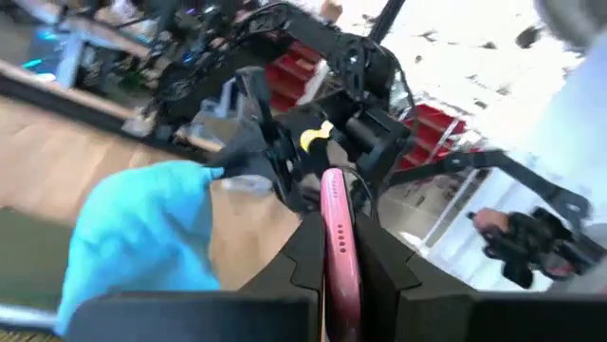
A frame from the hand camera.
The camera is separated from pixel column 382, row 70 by 36 centimeters.
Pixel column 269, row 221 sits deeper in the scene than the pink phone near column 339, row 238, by 61 centimeters.
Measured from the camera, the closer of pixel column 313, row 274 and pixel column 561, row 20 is pixel column 313, row 274.
